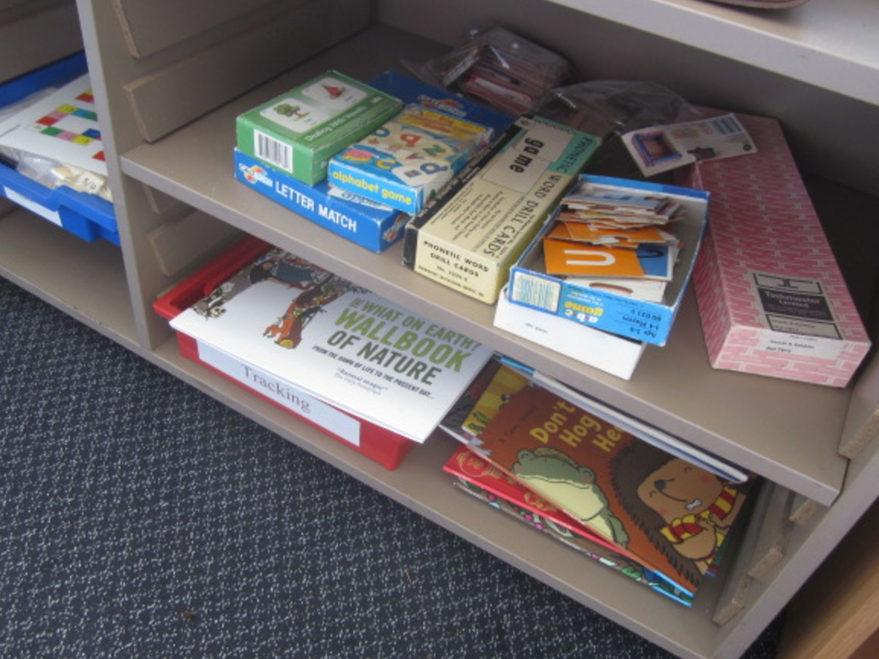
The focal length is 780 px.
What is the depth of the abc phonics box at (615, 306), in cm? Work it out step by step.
Edges: (515, 262), (678, 312)
Real size: about 13.0 cm
Size in pixels = sqrt((678 - 515)^2 + (312 - 262)^2) = 170 px
Distance from the camera = focal length * real size / size in pixels = 780 * 13.0 / 170 = 59.6 cm
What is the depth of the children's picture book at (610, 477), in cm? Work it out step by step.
Edges: (495, 415), (724, 543)
Real size: about 26.3 cm
Size in pixels = sqrt((724 - 495)^2 + (543 - 415)^2) = 262 px
Distance from the camera = focal length * real size / size in pixels = 780 * 26.3 / 262 = 78.3 cm
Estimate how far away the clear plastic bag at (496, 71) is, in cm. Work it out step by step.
Edges: (402, 61), (570, 73)
Real size: about 19.9 cm
Size in pixels = sqrt((570 - 402)^2 + (73 - 61)^2) = 168 px
Distance from the camera = focal length * real size / size in pixels = 780 * 19.9 / 168 = 92.4 cm
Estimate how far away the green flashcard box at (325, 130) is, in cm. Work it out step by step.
Edges: (237, 149), (402, 104)
Real size: about 15.7 cm
Size in pixels = sqrt((402 - 237)^2 + (149 - 104)^2) = 171 px
Distance from the camera = focal length * real size / size in pixels = 780 * 15.7 / 171 = 71.6 cm
